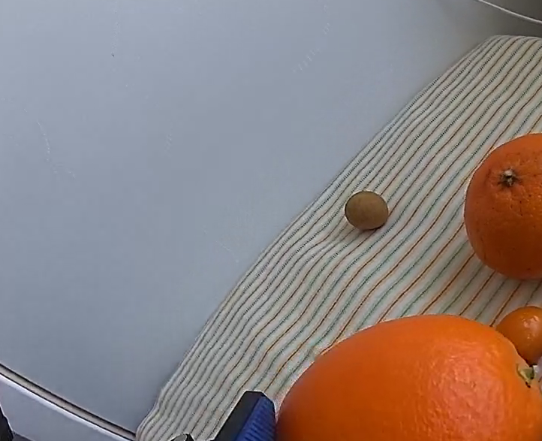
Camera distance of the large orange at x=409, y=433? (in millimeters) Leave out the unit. 85
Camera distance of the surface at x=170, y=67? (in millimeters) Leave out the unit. 282
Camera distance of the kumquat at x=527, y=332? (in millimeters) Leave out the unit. 165
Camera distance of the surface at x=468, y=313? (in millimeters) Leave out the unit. 207
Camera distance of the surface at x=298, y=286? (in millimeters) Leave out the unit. 300
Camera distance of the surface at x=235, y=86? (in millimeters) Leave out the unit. 304
